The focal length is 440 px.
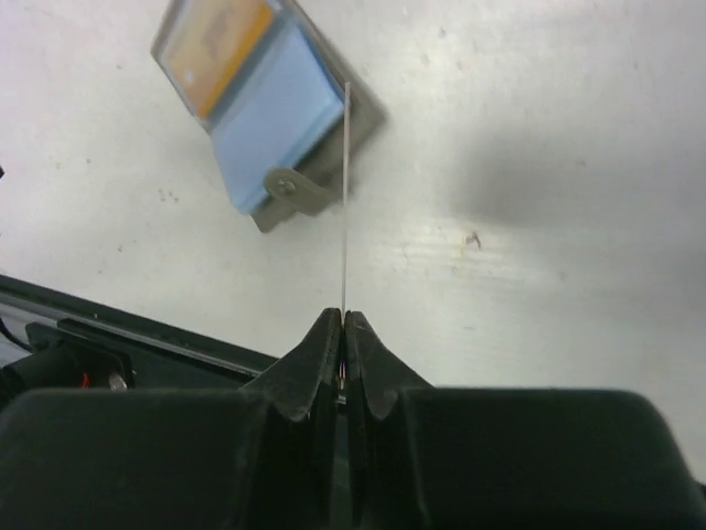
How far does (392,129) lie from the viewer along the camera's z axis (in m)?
0.231

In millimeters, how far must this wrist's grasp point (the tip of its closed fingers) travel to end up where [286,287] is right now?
158

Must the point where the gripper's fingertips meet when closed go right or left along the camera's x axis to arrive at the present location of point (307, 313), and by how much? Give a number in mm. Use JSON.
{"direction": "left", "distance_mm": 27}

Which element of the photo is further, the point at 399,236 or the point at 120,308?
the point at 120,308

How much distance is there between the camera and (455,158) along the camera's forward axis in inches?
8.61

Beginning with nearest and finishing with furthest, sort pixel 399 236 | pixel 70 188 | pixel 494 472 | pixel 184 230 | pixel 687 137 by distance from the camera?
pixel 494 472
pixel 687 137
pixel 399 236
pixel 184 230
pixel 70 188

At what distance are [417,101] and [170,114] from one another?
0.190 metres

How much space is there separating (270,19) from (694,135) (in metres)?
0.208

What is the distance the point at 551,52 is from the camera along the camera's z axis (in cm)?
18.5

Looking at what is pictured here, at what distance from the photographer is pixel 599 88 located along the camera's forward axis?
0.590 feet

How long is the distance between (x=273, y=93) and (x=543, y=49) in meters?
0.142

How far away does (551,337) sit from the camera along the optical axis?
21.8cm

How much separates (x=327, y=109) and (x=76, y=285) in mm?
375

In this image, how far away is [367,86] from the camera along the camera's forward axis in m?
0.231

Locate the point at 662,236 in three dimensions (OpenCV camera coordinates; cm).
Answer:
(13.3, -1.1, 18.3)

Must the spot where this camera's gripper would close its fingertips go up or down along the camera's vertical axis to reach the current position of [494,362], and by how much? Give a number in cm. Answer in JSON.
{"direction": "down", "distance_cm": 3.6}

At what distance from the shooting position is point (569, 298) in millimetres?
209

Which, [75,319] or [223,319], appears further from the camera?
[75,319]

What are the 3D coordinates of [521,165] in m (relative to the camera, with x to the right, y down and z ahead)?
(0.080, -0.046, 0.204)

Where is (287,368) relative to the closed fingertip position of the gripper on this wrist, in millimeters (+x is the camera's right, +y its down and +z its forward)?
(-10, 3, -58)

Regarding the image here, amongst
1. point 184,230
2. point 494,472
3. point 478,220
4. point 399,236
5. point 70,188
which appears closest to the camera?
point 494,472

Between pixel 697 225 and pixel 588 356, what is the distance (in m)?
0.075

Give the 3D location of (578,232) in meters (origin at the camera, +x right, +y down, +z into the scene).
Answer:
(0.105, -0.014, 0.199)

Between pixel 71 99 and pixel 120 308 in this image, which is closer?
pixel 71 99

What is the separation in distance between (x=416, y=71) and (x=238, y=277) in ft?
0.626

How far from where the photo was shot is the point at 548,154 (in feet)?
0.644

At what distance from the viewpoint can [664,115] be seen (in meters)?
0.172
